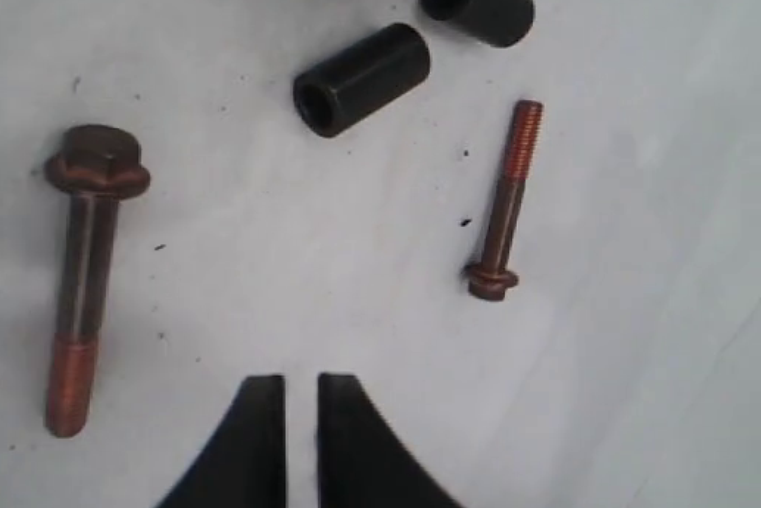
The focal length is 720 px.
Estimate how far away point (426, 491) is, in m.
0.081
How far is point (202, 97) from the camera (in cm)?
16.7
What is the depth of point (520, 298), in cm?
32.0
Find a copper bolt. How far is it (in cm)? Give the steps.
Position in the image: (490, 277)
Edge pixels: (488, 299), (516, 104)
Span in the image = √((516 - 488)² + (299 - 104)²) = 197 px
Real span ≈ 7.2 cm
Distance from the camera = focal length × real span / span in the image = 720 × 7.2 / 197 = 26.3 cm
